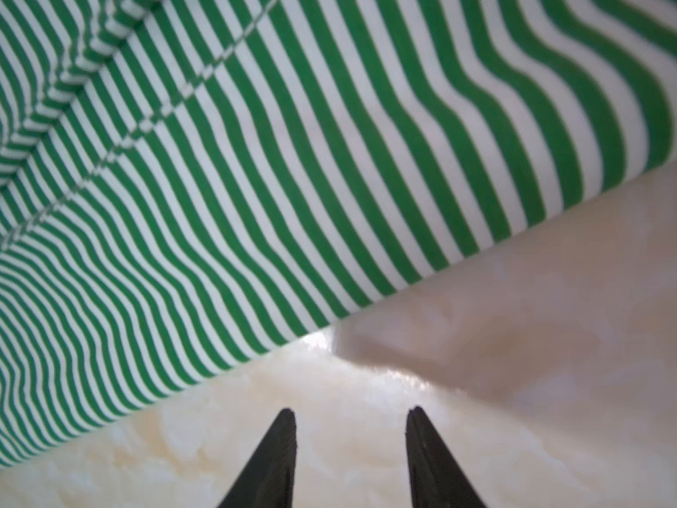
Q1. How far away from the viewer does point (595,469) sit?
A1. About 4.0 inches

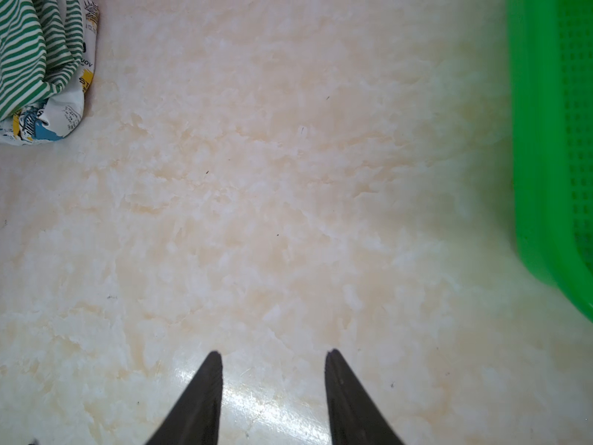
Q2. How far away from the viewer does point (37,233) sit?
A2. About 14.0 inches

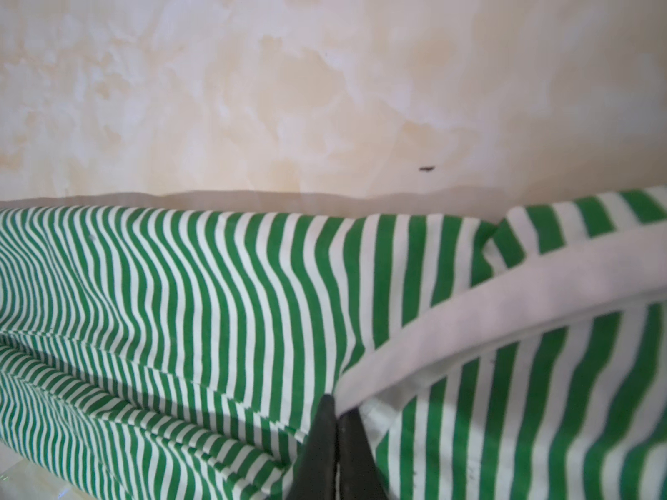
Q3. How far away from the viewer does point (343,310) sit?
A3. About 4.1 inches

